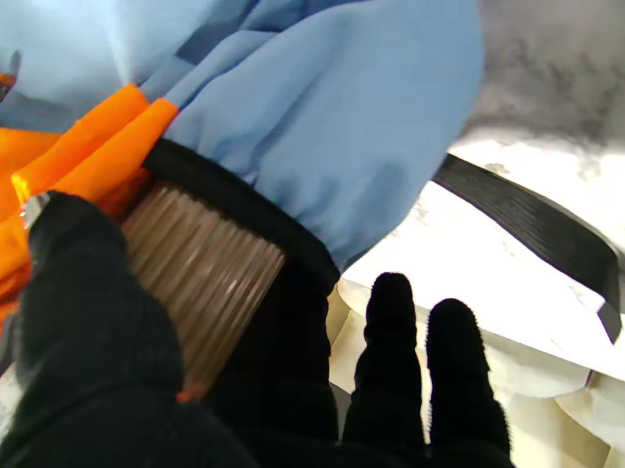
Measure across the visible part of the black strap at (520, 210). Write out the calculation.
Real span: about 11.8 cm
Edges: (466, 161), (620, 301)
Apparent span = sqrt((620 - 466)^2 + (301 - 161)^2) = 208 px
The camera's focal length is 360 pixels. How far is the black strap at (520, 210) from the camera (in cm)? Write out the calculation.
Depth = focal length * real span / apparent span = 360 * 11.8 / 208 = 20.4 cm
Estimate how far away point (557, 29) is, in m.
0.118
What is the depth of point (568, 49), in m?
0.121
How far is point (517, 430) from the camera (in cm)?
52.4
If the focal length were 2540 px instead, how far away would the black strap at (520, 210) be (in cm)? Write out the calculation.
Depth = focal length * real span / apparent span = 2540 * 11.8 / 208 = 144.1 cm
